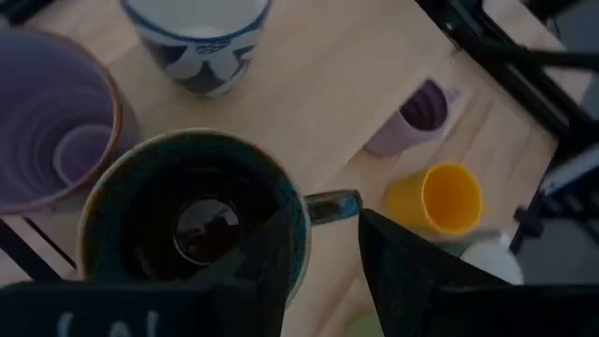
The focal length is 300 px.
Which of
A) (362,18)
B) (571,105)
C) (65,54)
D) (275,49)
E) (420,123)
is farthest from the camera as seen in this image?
(571,105)

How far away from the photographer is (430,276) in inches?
2.41

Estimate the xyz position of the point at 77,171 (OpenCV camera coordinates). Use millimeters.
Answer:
(-157, 0, 210)

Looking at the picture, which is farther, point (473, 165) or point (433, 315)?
point (473, 165)

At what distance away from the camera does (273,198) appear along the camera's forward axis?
166 mm

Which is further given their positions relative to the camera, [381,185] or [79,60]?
[381,185]

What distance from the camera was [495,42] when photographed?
1.685 feet

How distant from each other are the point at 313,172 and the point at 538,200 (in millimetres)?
488

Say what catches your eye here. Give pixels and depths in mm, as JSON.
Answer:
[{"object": "lavender mug", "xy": [51, 122], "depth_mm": 189}, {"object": "dark mug", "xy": [192, 220], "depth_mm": 211}]

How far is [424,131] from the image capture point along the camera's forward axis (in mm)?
357

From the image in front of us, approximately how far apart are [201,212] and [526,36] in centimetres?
68.7

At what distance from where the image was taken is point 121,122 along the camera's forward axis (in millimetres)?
136

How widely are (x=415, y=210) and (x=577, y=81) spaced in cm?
51.8

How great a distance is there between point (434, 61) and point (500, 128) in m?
0.29

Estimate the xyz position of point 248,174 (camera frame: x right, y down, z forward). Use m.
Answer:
(-0.030, 0.002, 0.169)

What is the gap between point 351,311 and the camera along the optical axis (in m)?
0.41

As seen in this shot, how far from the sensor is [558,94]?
56.1 centimetres

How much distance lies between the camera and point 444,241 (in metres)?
0.40
